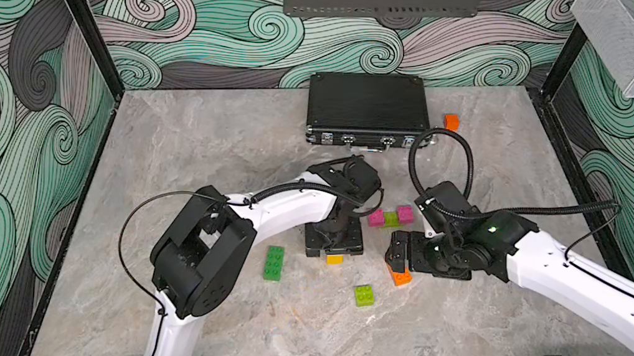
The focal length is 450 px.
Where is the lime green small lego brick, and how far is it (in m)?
(364, 295), 0.863 m
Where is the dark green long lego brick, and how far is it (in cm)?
(275, 259), 91.0 cm
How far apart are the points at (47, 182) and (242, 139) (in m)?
0.43
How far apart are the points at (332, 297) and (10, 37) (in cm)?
78.2
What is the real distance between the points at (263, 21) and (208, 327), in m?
0.70
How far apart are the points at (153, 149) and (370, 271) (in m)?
0.59
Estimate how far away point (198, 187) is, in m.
1.05
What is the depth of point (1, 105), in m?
0.82
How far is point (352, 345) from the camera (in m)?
0.82
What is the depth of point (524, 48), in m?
1.18
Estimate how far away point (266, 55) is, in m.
1.18
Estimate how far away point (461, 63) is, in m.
1.22
